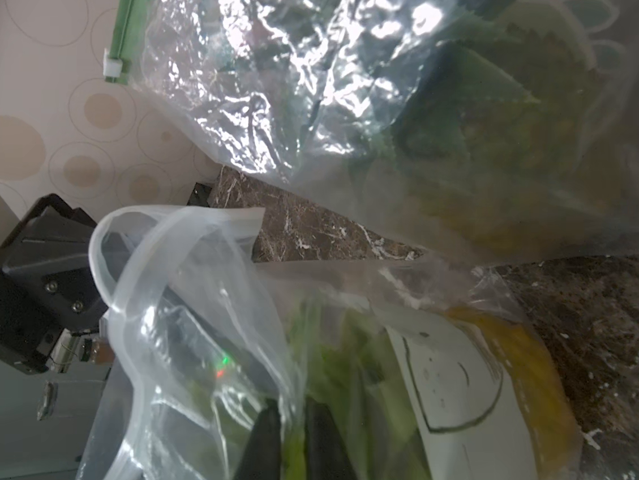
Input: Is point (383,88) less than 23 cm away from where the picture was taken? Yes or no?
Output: yes
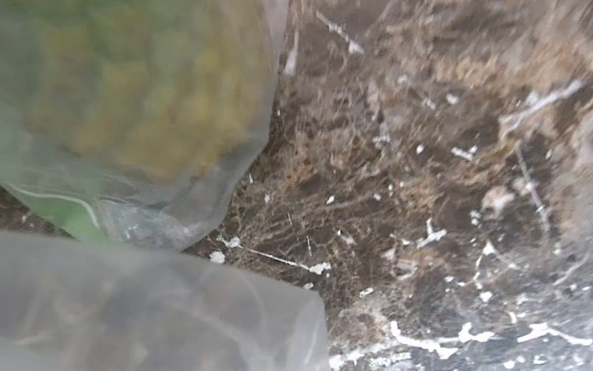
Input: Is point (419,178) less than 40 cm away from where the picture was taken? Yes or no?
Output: yes
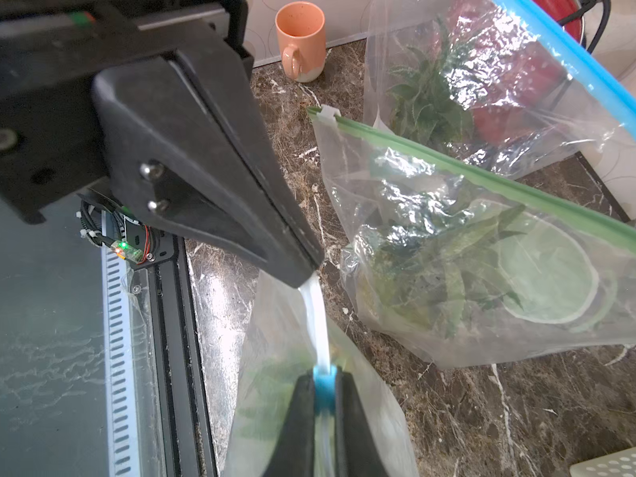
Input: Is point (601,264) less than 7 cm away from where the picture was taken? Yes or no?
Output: no
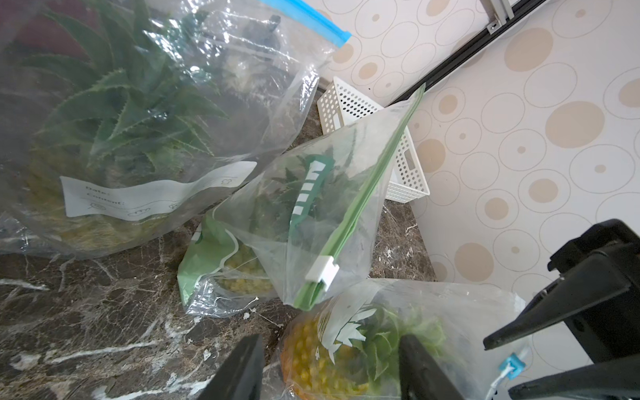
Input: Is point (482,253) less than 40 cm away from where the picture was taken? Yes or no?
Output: no
